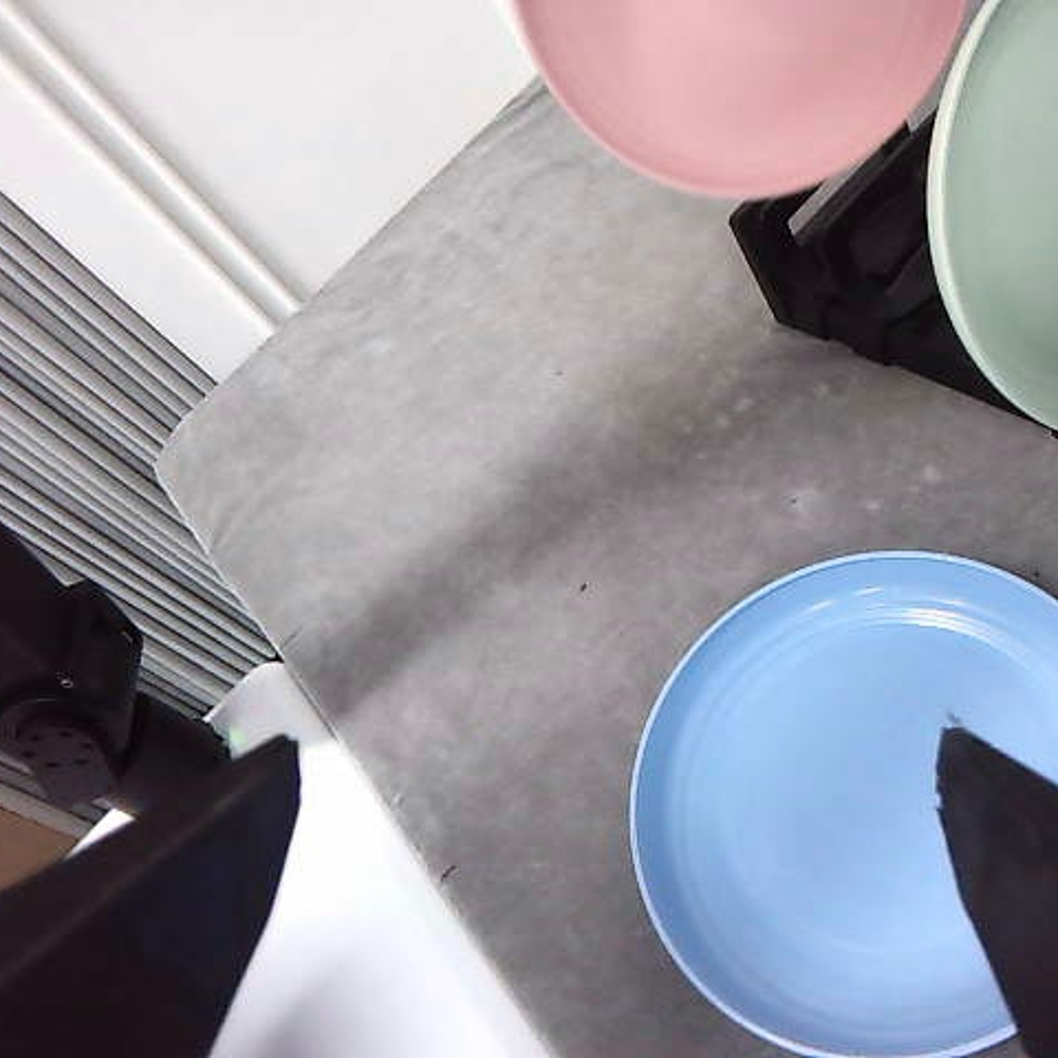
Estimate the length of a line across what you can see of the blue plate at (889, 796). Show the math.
Physical size ≈ 19.6 cm
Opposite edges: (728, 1014), (1032, 586)
Size in pixels = sqrt((1032 - 728)^2 + (1014 - 586)^2) = 525 px
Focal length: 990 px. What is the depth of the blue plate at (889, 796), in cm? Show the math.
Distance = focal length * physical size / size in pixels = 990 * 19.6 / 525 = 37.0 cm
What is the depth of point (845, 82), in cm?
37.3
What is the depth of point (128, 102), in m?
1.339
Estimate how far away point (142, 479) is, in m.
1.559
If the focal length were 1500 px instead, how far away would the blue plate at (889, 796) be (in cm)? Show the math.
Distance = focal length * physical size / size in pixels = 1500 * 19.6 / 525 = 56.0 cm
